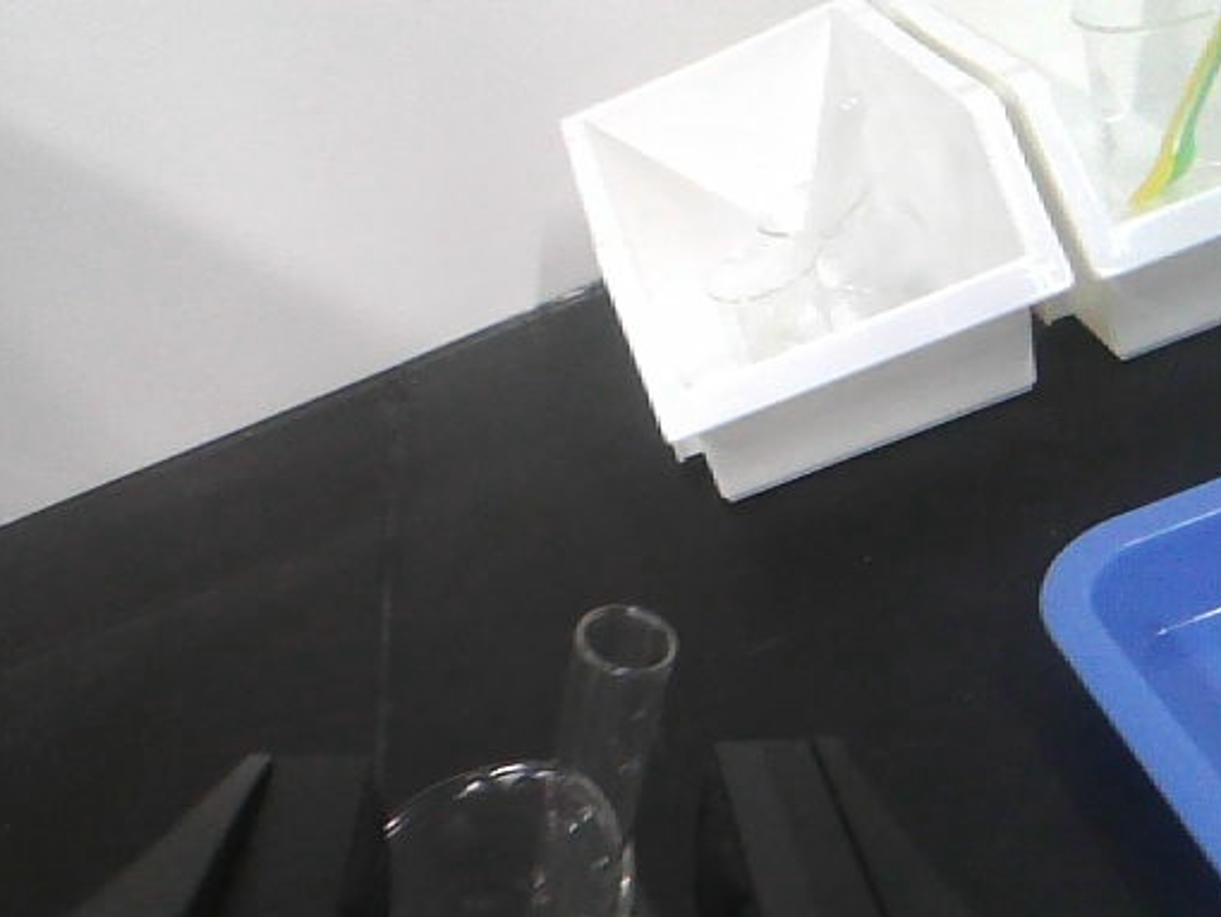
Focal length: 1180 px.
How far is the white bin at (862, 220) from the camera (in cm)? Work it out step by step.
Physical size ≈ 15.6 cm
Edge pixels: (618, 314), (1025, 159)
Apparent size = √((1025 - 618)² + (314 - 159)²) = 436 px
Depth = focal length · physical size / apparent size = 1180 · 15.6 / 436 = 42.2 cm
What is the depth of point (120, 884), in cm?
8.9
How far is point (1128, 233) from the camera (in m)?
0.42
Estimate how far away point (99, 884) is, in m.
0.47
